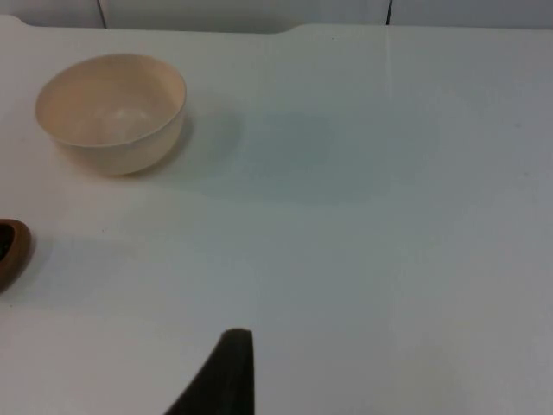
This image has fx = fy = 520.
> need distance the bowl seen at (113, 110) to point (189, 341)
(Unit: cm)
About 29.9 centimeters.
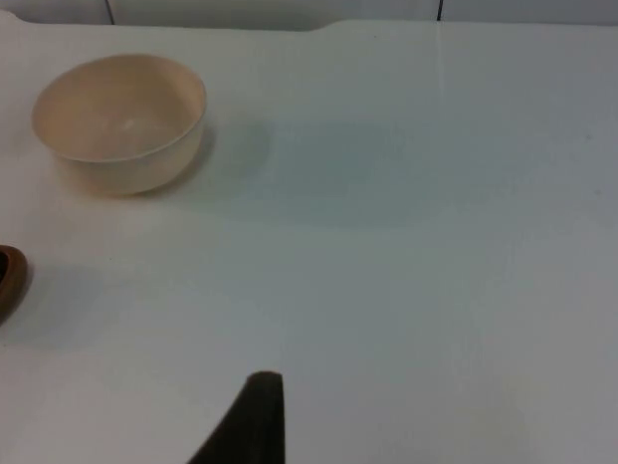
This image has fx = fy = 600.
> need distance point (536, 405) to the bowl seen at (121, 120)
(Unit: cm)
About 44.2 centimeters.
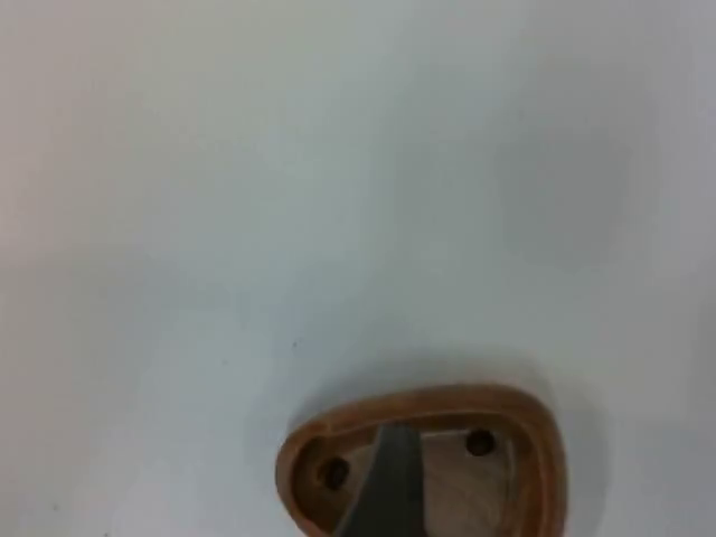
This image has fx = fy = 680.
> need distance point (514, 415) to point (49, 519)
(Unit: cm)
About 17.5 centimeters.
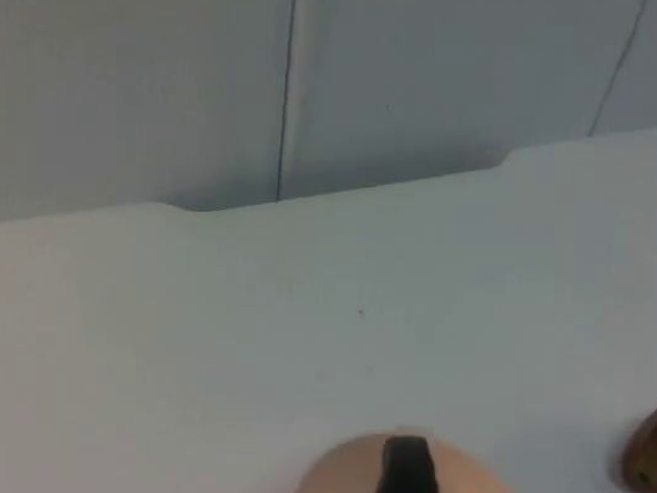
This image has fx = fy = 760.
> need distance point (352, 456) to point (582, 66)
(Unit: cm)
About 55.6 centimeters.
